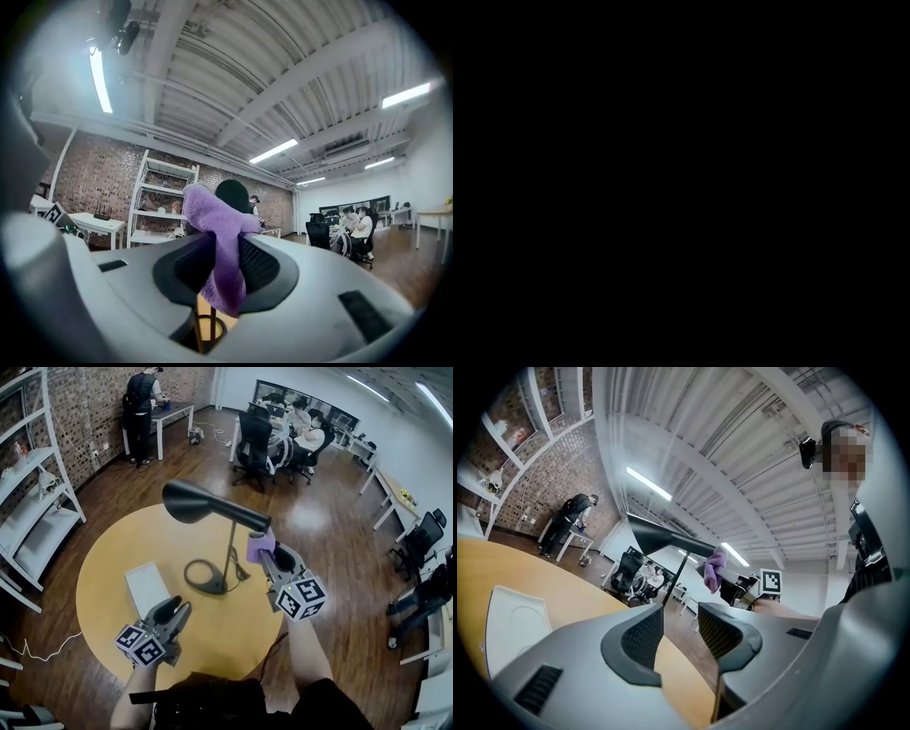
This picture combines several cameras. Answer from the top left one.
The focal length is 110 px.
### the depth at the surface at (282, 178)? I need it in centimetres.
394.0 cm

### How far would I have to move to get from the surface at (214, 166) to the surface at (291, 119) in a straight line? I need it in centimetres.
219.2 cm

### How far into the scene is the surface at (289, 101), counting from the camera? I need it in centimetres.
145.3 cm

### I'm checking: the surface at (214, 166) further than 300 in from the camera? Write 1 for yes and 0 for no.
0

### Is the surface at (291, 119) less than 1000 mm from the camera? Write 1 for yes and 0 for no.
0

